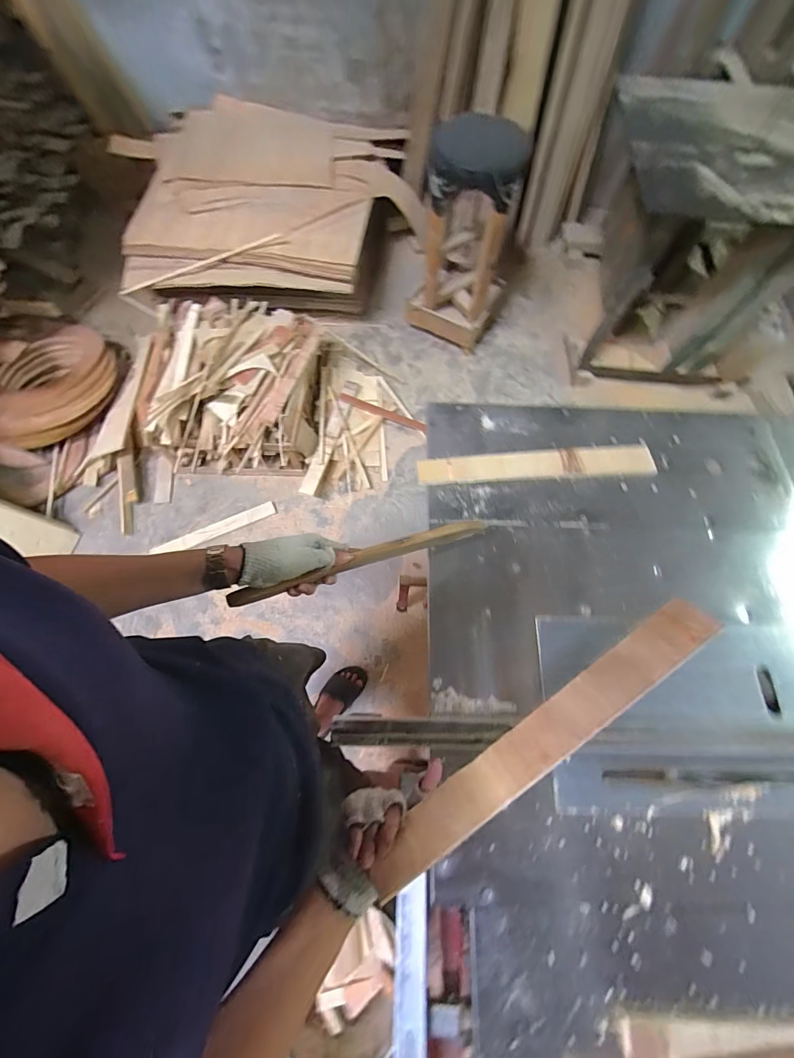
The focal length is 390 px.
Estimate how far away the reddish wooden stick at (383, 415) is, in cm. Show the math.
Edge pixels: (339, 395), (425, 430)
Physical size: about 39.6 cm
Size in the image = sqrt((425 - 339)^2 + (430 - 395)^2) = 93 px
Distance from the camera = focal length * physical size / size in the image = 390 * 39.6 / 93 = 166.1 cm
